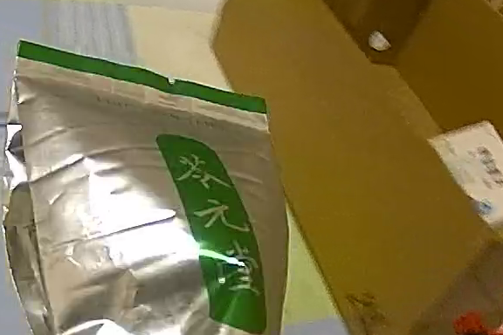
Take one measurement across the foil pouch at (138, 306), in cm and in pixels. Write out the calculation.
Actual size ≈ 5.6 cm
Edge pixels: (23, 305), (281, 309)
Apparent size = √((281 - 23)² + (309 - 305)²) = 258 px
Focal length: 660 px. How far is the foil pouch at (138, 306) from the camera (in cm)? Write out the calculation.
Distance = focal length × actual size / apparent size = 660 × 5.6 / 258 = 14.3 cm
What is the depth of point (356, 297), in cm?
37.3
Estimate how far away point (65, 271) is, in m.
0.138
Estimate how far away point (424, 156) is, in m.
0.307
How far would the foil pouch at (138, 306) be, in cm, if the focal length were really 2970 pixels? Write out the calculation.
Distance = focal length × actual size / apparent size = 2970 × 5.6 / 258 = 64.5 cm
